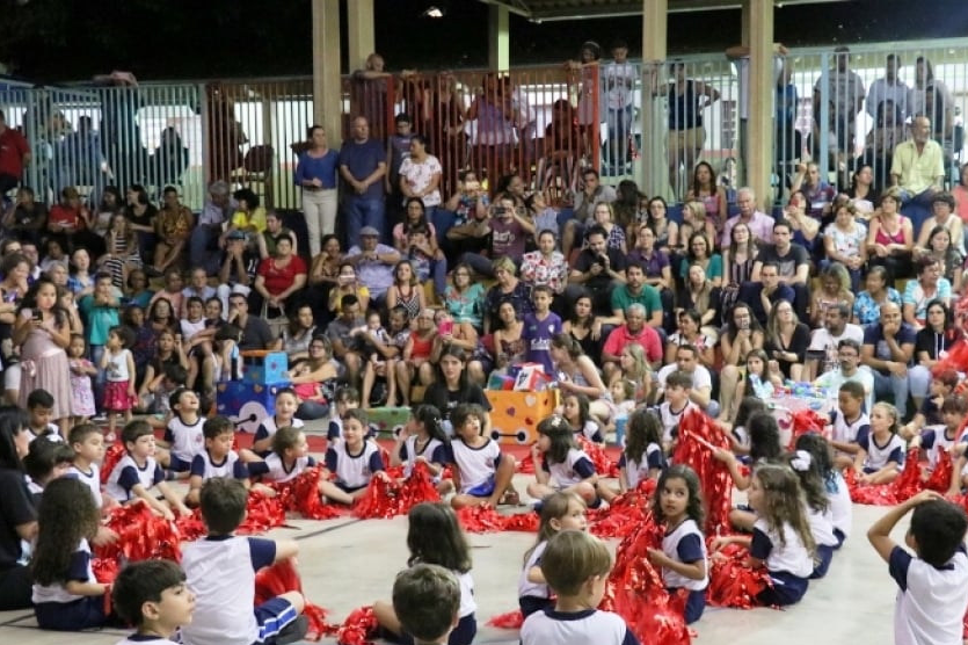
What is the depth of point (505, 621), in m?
7.305
